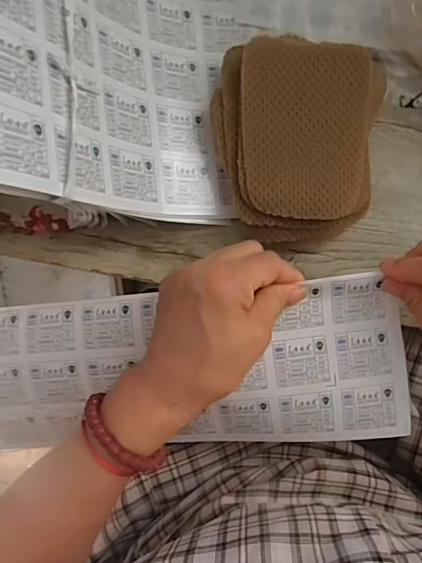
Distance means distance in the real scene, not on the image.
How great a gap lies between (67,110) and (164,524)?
0.988 ft

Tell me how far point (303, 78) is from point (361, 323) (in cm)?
18.9

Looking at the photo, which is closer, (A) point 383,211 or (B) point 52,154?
(B) point 52,154

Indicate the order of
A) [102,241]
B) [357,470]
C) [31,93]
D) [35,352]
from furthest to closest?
[102,241], [35,352], [357,470], [31,93]

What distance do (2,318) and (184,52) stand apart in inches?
9.77

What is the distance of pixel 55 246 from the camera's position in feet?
1.359

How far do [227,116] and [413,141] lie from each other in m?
0.157

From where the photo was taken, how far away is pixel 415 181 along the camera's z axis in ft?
1.268

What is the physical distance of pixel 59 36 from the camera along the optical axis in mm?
319

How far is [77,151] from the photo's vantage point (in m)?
0.324

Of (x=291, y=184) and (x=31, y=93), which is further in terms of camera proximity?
(x=291, y=184)

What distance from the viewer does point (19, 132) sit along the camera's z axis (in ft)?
0.940

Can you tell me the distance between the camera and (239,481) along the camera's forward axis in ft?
1.160

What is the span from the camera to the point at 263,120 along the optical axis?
0.365m

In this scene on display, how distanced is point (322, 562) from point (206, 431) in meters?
0.148

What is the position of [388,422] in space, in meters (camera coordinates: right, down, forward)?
(0.129, 0.102, 0.317)

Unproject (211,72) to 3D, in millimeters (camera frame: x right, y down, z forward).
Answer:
(4, -164, 406)

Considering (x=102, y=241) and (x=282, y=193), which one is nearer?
(x=282, y=193)

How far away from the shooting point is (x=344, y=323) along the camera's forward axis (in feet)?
1.062

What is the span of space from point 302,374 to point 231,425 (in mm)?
68

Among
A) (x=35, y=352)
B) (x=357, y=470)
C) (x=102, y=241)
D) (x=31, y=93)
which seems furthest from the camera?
(x=102, y=241)

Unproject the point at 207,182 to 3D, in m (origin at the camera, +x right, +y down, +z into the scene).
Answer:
(0.000, -0.076, 0.393)

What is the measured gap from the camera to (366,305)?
32.2 centimetres
